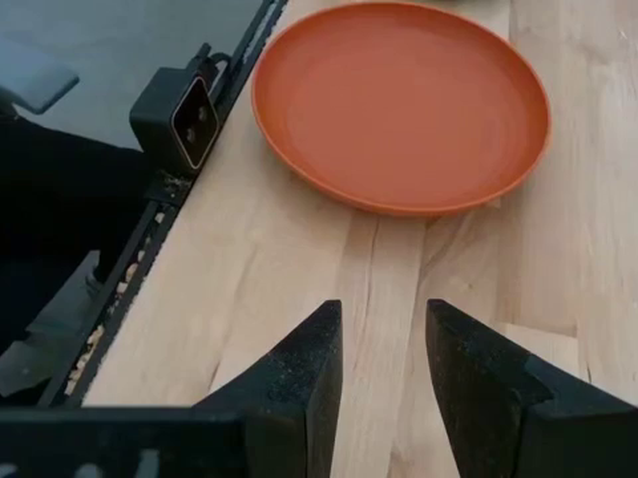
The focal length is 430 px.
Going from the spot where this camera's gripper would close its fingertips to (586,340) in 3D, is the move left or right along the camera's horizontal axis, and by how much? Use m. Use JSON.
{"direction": "right", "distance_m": 0.127}

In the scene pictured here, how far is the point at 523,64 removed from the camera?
0.958 ft

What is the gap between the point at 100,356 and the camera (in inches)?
8.56

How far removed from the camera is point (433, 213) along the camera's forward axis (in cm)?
23.2

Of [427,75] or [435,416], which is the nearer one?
[435,416]

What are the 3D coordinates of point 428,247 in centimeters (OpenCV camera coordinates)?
(6.5, 0.5, 25.1)

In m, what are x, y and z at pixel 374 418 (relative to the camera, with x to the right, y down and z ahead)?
(0.027, 0.086, 0.203)

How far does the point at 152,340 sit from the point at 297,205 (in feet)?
0.360

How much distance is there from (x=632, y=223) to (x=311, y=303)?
8.32 inches

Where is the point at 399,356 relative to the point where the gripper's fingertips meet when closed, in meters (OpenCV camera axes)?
(0.023, 0.041, 0.110)

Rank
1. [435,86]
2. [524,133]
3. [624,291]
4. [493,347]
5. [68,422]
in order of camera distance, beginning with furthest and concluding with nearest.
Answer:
[435,86] → [524,133] → [624,291] → [493,347] → [68,422]

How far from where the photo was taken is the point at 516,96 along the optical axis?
0.954ft

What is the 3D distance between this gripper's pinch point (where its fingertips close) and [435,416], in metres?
0.123

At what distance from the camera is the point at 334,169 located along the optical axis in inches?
10.53

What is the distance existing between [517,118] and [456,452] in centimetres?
25.8

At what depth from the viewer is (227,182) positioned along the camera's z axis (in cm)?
27.4

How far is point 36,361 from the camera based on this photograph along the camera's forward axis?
22.5 cm

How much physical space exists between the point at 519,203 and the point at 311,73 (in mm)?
168

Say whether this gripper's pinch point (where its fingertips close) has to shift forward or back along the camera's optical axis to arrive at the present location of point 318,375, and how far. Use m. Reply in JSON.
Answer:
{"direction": "back", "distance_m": 0.040}

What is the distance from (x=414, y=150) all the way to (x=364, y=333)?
126mm

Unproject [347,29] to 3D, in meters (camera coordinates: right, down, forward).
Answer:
(0.022, -0.158, 0.325)

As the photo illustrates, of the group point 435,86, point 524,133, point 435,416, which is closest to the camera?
point 435,416

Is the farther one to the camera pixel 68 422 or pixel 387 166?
pixel 387 166

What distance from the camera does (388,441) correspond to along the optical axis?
0.199m

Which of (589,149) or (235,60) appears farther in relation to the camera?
(235,60)

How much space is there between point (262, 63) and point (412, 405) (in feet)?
0.748

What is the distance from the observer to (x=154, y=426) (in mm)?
36
